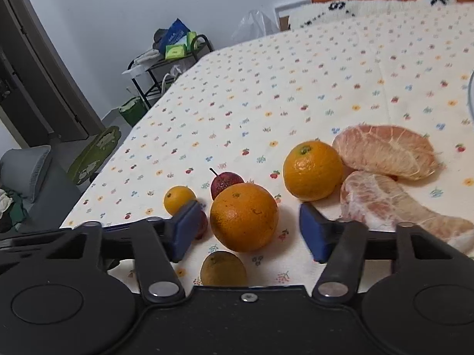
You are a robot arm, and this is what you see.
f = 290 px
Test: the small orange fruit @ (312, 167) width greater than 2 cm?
Yes.

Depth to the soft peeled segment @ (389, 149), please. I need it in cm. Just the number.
17.0

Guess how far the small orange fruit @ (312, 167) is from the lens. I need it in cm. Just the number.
17.1

